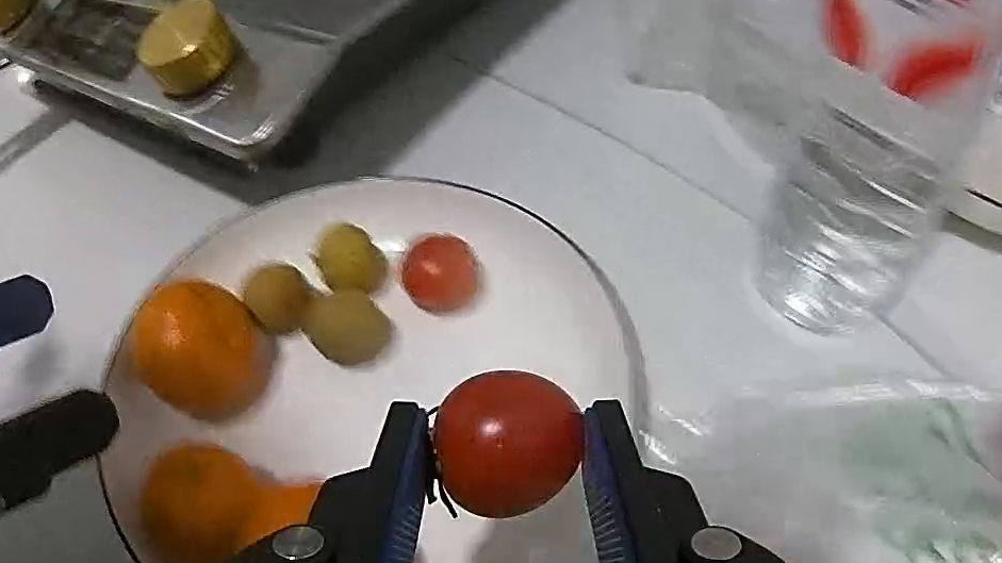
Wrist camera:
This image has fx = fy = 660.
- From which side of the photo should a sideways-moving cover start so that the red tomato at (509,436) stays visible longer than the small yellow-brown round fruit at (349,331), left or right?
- left
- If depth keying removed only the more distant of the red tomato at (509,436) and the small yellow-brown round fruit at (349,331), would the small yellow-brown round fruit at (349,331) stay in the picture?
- no
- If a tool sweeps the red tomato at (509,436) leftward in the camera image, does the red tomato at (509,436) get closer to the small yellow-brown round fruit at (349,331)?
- yes
